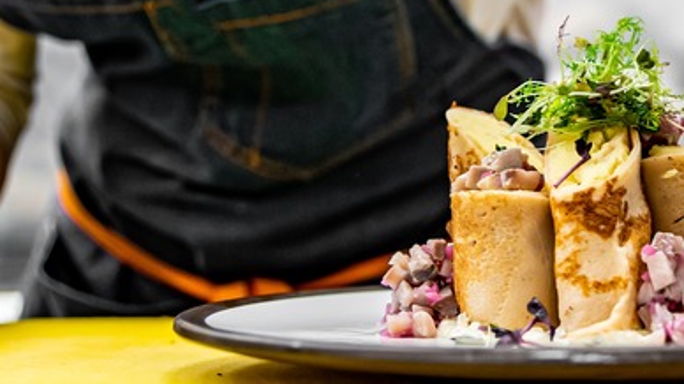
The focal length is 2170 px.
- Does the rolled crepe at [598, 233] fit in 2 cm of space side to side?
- no
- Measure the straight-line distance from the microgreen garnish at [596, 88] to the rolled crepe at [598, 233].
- 6.6 cm
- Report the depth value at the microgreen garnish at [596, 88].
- 84.7 cm
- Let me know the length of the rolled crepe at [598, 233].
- 7.5 cm
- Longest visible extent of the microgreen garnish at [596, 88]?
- 7.0 cm
